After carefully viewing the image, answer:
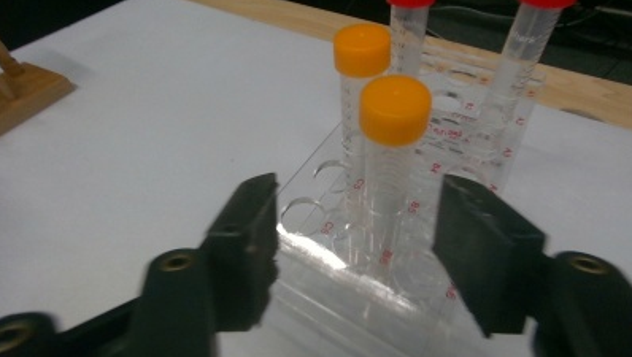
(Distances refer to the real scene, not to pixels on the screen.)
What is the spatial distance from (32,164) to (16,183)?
0.02 m

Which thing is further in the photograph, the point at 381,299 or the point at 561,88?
the point at 561,88

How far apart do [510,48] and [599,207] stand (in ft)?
0.42

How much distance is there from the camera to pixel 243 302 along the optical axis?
0.07 metres

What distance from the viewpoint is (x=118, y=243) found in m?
0.22

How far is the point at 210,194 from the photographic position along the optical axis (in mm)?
239

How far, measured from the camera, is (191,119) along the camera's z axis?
29.6 cm

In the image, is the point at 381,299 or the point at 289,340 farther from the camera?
the point at 289,340

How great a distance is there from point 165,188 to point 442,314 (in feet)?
0.68

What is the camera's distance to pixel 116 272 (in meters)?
0.20

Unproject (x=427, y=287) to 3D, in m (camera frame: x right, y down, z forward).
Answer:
(0.037, 0.036, 0.113)

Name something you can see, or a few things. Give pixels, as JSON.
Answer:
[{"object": "clear plastic rack", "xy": [337, 270]}]

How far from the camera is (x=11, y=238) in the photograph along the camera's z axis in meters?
0.23

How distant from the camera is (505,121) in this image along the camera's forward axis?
0.16 m

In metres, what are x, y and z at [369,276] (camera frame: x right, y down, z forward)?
(0.018, 0.033, 0.117)

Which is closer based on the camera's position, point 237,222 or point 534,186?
point 237,222

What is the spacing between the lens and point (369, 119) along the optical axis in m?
0.10

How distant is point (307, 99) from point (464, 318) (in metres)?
0.21
